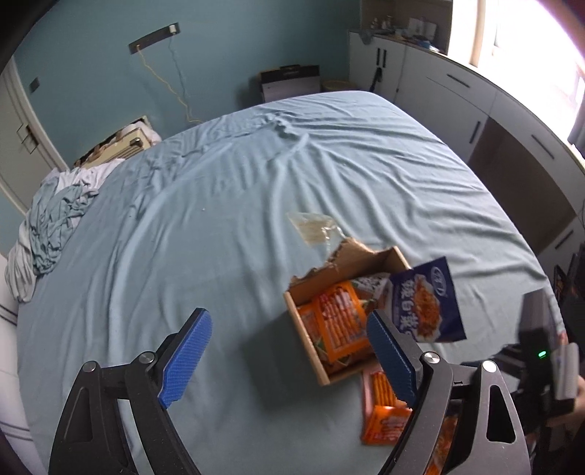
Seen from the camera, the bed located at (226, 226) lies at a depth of 447 mm.
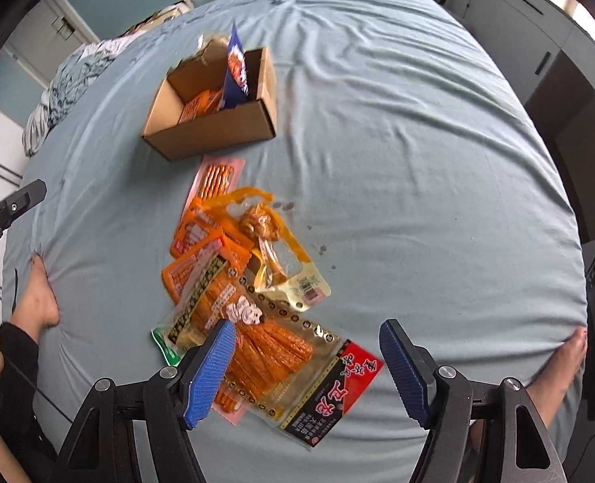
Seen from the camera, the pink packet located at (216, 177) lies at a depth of 393 mm.
